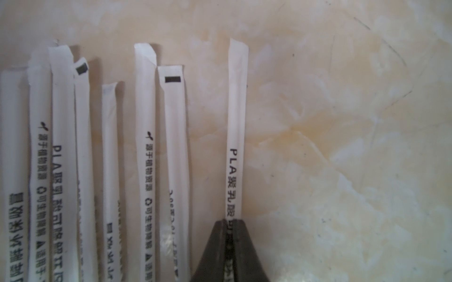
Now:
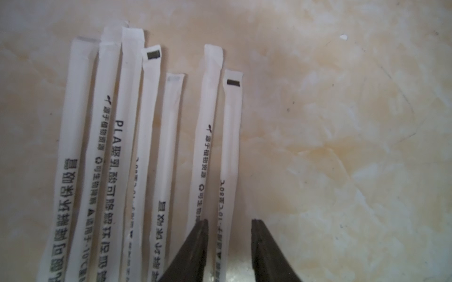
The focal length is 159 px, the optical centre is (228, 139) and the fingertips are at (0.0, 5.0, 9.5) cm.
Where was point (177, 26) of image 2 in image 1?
[107, 32]
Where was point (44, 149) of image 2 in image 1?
out of view
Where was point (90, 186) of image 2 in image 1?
[36, 218]
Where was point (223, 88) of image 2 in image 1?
[161, 87]
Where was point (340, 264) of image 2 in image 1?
[327, 265]
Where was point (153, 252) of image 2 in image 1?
[106, 277]
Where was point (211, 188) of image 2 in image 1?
[162, 200]
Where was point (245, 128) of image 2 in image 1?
[193, 127]
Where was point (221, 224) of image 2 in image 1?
[174, 239]
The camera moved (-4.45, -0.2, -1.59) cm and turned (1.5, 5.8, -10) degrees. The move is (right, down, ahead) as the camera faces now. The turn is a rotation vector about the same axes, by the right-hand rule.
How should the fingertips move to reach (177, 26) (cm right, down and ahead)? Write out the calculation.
Match in image 1: (107, 32)
Lens distortion: small
With the camera's turn undone = (107, 32) rotated by (-1.5, -5.8, 10) degrees = (104, 8)
Shift in x = 104 - 177 = -73 px
Pixels from centre = 104 - 228 = -124 px
Depth = (focal length × move right - pixels from centre × move ahead) / shift = (159 × (-4.45) - (-124) × (-1.59)) / (-73) = (-707.55 - 197.16) / (-73) = -904.71 / (-73) = 12.4 cm
Right of the camera ≈ -4.0 cm
Down from the camera ≈ -8.3 cm
Offset = (right, down, depth) - fingertips = (-4.0, -8.3, 12.4) - (0.0, 5.0, 9.5) = (-4.0, -13.3, 2.9) cm
Would the fingertips close on that exact spot? no
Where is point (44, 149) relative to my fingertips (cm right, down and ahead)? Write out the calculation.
Match in image 1: out of view, so can't triangulate
Estimated depth ≈ 10.2 cm
Right of the camera = (x - centre x) × depth / focal length = (44 - 228) × 10.2 / 159 = -11.8 cm
Down from the camera = (y - centre y) × depth / focal length = (149 - 139) × 10.2 / 159 = 0.6 cm
Offset = (right, down, depth) - fingertips = (-11.8, 0.6, 10.2) - (0.0, 5.0, 9.5) = (-11.8, -4.4, 0.7) cm
Would the fingertips close on that exact spot? no
